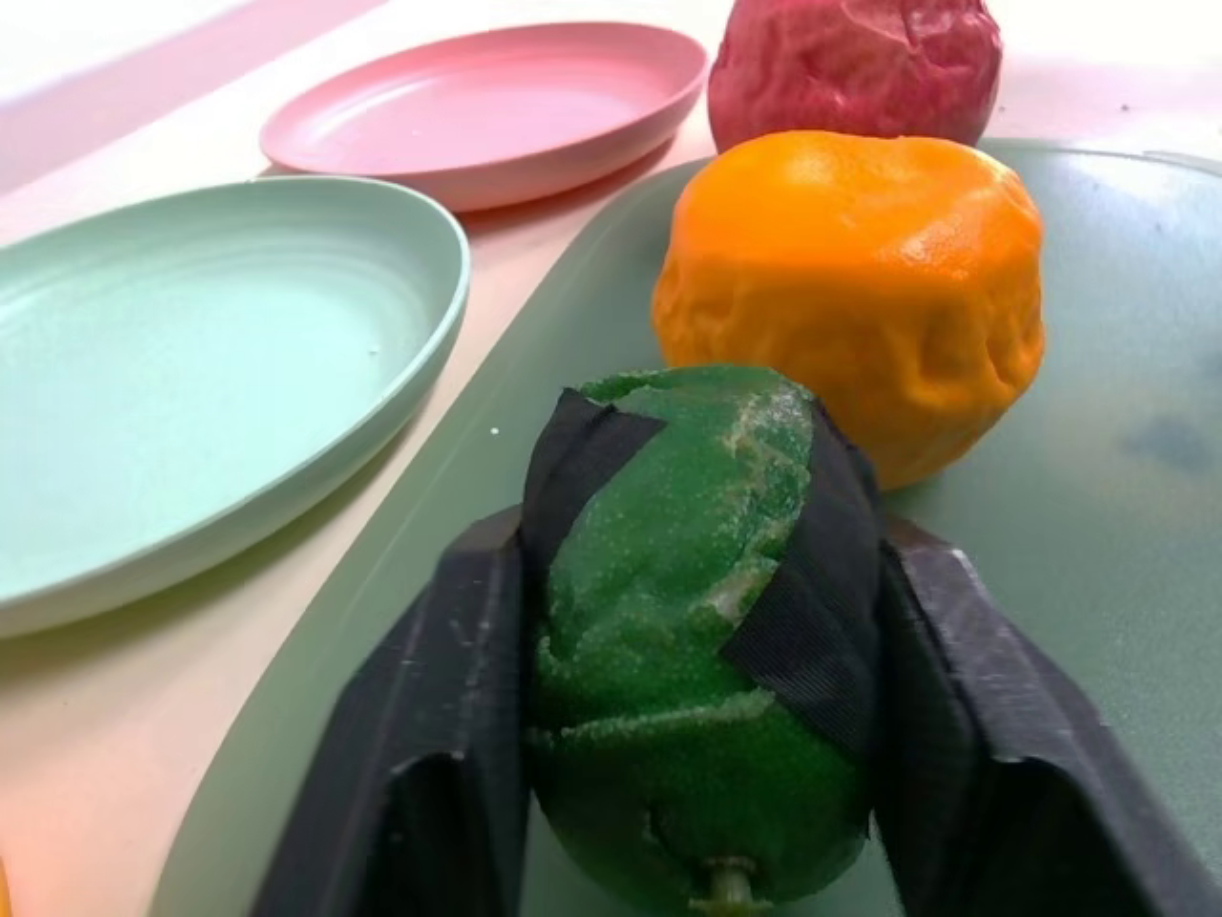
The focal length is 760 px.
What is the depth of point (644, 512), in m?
0.073
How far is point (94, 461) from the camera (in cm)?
19.3
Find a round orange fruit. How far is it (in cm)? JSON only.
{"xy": [860, 266], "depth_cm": 10.8}
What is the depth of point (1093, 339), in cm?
17.1
